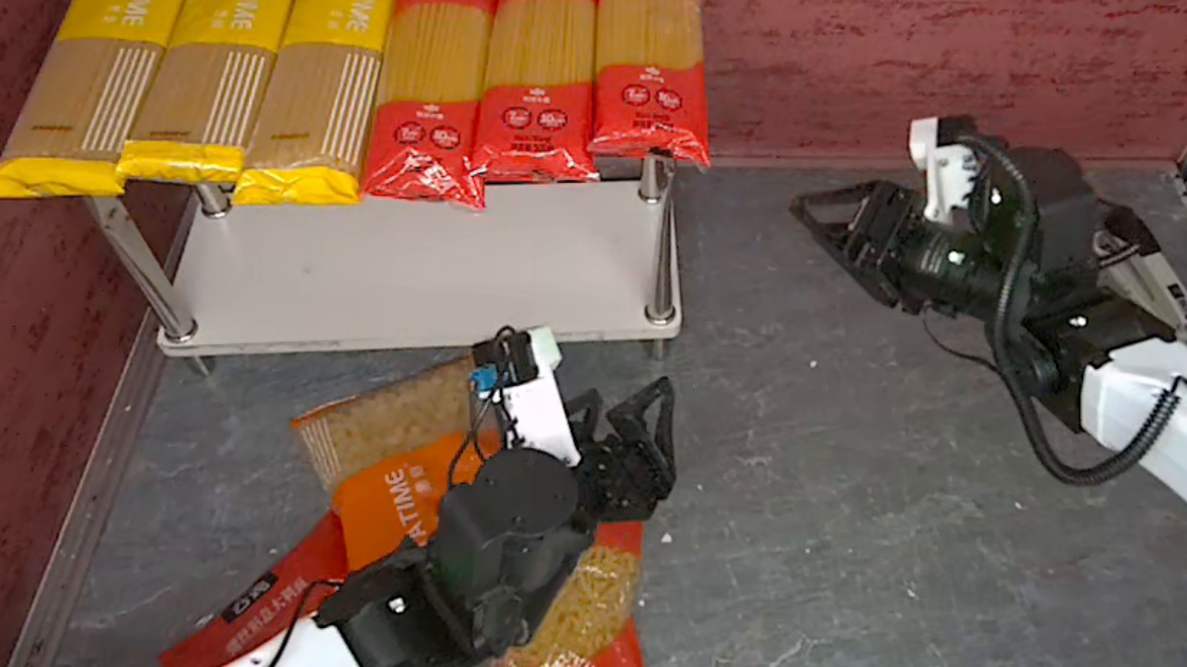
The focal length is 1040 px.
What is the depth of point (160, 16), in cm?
82.8
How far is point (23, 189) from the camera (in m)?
0.716
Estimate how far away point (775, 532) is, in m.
0.949
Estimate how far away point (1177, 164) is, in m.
1.271
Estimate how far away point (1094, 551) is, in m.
0.944
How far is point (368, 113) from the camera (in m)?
0.757
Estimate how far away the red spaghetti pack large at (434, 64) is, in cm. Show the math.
Endpoints: (383, 58), (486, 69)
True size ≈ 7.8 cm
Apparent size = sqrt((486 - 383)^2 + (69 - 58)^2) = 104 px
Distance = focal length * true size / apparent size = 1040 * 7.8 / 104 = 78.0 cm
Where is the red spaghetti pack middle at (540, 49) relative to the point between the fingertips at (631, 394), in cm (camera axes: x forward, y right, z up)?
2.5, -6.9, 25.7
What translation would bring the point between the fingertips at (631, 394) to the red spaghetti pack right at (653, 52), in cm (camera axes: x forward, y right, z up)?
3.1, 1.6, 25.6
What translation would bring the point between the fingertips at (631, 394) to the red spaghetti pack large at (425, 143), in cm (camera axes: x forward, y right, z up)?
-3.0, -14.4, 18.0
